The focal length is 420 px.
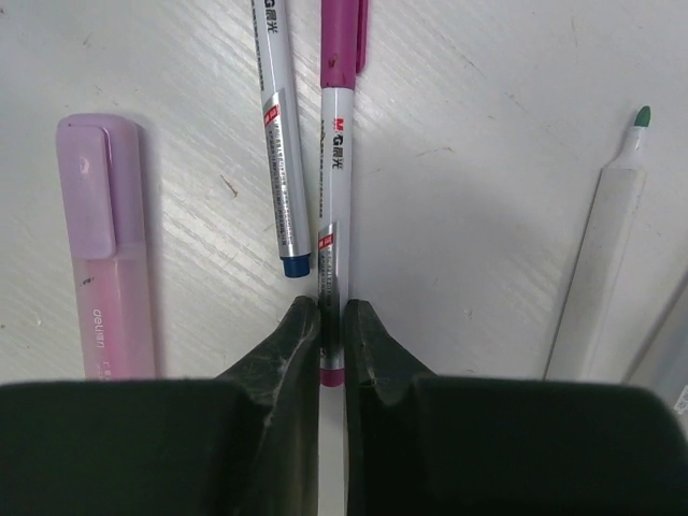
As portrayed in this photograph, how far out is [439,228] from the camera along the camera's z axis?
0.472 feet

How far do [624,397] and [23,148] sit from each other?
0.575ft

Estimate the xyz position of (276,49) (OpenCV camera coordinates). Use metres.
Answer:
(-0.019, -0.061, 0.125)

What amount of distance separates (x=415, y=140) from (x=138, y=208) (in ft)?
0.306

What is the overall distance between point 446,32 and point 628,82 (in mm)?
60

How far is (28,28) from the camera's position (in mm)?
133

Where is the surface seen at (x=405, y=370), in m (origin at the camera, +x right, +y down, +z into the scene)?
(0.012, 0.022, 0.082)

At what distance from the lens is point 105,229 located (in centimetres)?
13.0

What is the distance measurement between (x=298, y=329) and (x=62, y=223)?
0.099m

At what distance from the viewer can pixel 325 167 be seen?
13.2 cm

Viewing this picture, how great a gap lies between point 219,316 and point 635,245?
14.8 centimetres

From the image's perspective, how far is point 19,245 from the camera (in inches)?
5.82

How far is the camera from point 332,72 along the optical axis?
125 mm

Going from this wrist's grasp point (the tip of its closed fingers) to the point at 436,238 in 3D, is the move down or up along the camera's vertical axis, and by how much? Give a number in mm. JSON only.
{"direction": "up", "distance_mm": 24}

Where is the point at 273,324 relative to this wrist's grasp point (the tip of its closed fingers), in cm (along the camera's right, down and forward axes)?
(-2.2, 0.6, 0.3)

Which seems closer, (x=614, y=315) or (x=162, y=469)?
(x=162, y=469)

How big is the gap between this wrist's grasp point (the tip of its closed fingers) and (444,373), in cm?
4.8

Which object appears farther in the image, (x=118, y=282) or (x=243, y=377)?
(x=118, y=282)

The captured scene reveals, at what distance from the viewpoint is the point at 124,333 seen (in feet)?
0.463

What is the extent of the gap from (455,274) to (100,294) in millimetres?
119

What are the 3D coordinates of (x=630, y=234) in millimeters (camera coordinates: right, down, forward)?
(99, -7, 142)

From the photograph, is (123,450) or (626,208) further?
(626,208)

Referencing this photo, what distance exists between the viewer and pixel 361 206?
0.469ft

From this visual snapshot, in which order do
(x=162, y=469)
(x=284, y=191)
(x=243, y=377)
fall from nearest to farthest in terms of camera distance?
(x=162, y=469) → (x=243, y=377) → (x=284, y=191)

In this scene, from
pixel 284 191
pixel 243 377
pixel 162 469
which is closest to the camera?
pixel 162 469

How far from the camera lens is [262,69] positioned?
0.127 metres

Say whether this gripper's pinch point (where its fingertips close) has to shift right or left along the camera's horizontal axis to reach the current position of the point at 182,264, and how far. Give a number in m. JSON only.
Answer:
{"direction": "left", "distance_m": 0.053}
